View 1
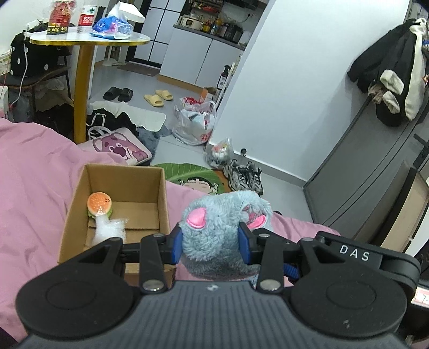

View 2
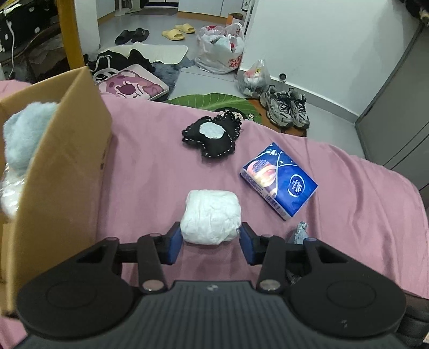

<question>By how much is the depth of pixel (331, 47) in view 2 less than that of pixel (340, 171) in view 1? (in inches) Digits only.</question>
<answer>18.4</answer>
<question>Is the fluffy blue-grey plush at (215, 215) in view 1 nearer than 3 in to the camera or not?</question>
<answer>No.</answer>
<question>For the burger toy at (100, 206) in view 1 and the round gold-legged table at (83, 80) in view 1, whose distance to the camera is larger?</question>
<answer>round gold-legged table</answer>
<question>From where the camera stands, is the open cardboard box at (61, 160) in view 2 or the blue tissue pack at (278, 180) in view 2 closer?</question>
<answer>open cardboard box</answer>
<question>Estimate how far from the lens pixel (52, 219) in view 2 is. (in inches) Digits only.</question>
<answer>3.6</answer>
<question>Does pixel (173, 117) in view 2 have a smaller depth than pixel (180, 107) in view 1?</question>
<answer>Yes.</answer>
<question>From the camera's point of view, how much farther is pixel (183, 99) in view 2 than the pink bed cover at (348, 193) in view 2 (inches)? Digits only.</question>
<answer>28.4</answer>
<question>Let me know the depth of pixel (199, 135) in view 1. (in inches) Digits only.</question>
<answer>55.1</answer>
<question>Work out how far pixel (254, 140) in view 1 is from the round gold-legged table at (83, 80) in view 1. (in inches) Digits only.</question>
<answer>45.8</answer>
